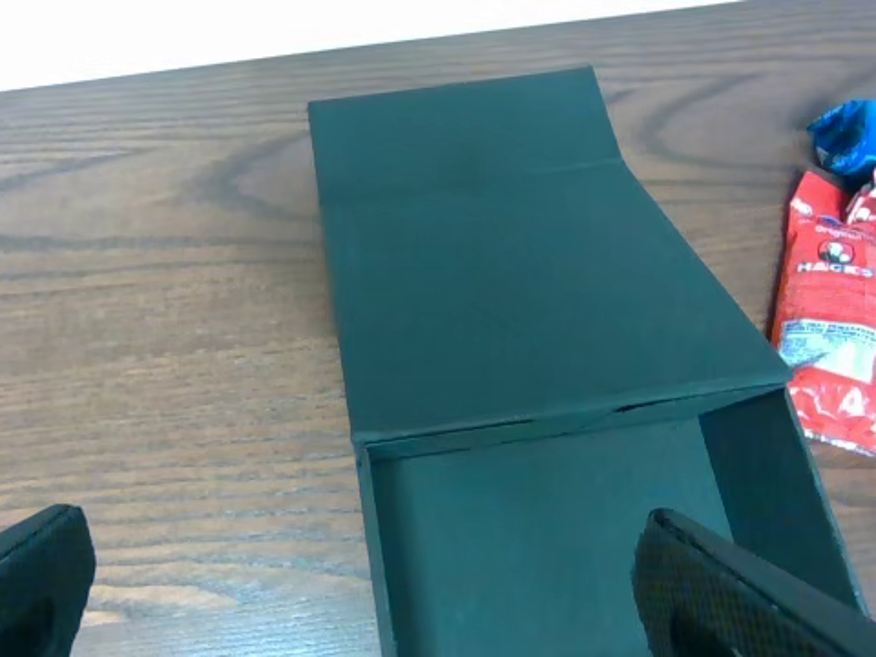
lateral correction for the packet at (x=855, y=327):
right
lateral correction for the box at (x=566, y=375):
right
forward end effector travel left to the box at (x=566, y=375) (cm):
16.5
forward gap from fingertips along the tool axis to the packet at (x=855, y=327) (cm):
21.9
